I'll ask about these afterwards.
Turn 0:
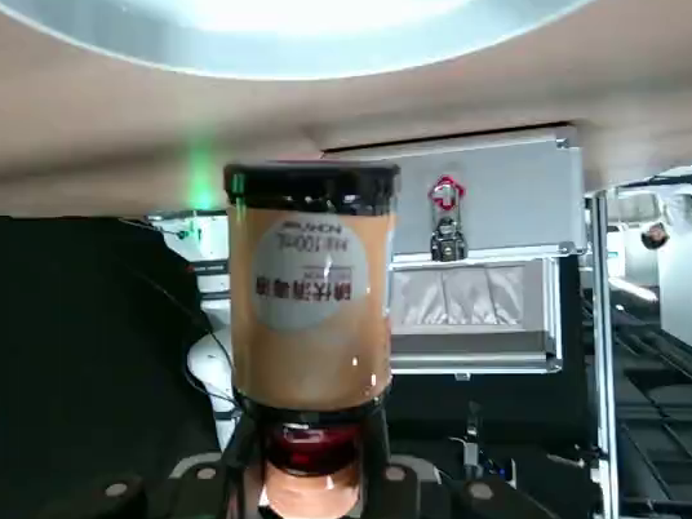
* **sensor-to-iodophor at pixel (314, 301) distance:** 11.0 cm
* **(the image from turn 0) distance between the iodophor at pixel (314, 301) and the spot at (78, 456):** 106.1 cm
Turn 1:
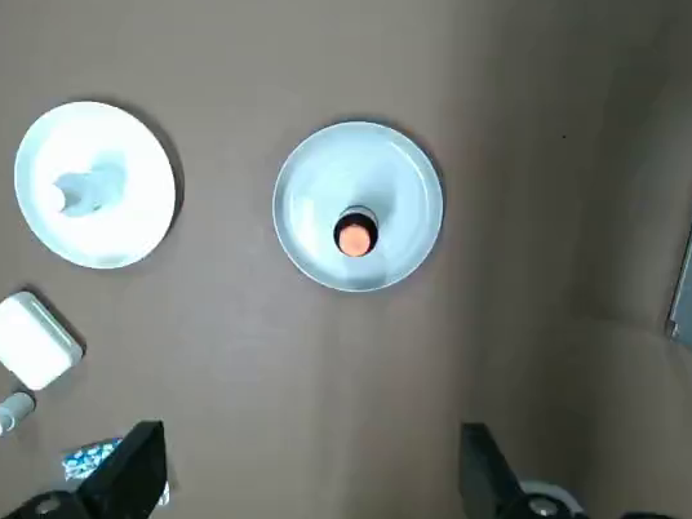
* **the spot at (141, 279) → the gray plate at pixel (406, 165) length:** 33.7 cm
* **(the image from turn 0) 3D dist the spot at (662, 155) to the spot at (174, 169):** 70.6 cm
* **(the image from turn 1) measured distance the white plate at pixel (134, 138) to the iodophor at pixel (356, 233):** 27.3 cm
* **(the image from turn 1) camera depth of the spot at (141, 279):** 59.3 cm
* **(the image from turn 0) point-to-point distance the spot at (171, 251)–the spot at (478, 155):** 95.7 cm
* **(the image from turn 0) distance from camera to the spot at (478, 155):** 47.2 cm
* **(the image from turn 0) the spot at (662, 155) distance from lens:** 76.3 cm
